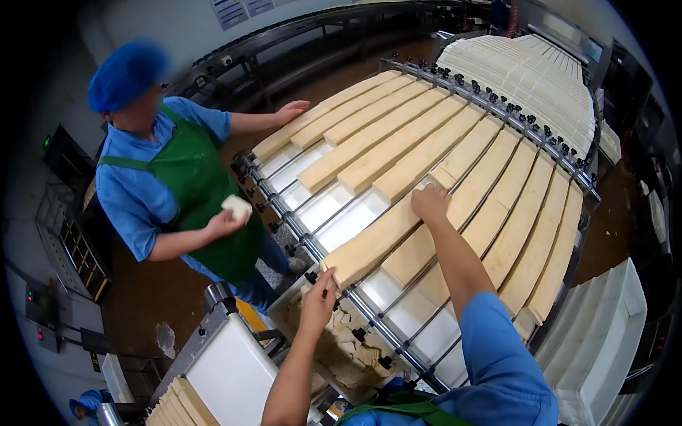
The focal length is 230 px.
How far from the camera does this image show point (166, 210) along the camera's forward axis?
49.3cm

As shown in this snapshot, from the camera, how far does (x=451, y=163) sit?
615 mm

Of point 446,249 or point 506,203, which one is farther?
point 506,203

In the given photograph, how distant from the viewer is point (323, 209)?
2.194ft

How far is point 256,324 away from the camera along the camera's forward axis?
1346 millimetres

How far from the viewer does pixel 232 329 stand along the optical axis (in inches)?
22.64

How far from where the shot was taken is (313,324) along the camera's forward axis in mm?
383

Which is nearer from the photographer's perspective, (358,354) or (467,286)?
(467,286)

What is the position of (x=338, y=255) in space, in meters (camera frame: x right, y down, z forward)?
(-0.006, 0.095, 0.500)

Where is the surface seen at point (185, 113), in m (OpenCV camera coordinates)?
(-0.532, -0.345, 0.575)

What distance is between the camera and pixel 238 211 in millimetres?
617

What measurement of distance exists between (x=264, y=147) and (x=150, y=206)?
483 millimetres

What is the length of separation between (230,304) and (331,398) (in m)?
0.71

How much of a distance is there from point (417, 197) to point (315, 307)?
348 mm

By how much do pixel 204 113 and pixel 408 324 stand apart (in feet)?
3.05

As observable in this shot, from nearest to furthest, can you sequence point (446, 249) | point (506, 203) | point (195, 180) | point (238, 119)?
point (446, 249), point (506, 203), point (195, 180), point (238, 119)

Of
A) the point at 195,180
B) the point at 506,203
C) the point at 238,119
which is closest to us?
the point at 506,203

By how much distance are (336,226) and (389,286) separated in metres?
0.22

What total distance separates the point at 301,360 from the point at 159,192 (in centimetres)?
56.3

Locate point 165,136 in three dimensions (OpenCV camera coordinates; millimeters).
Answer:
(-526, -235, 491)

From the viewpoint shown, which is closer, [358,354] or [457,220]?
[457,220]

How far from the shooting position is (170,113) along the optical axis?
0.51m

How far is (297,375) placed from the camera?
320 millimetres
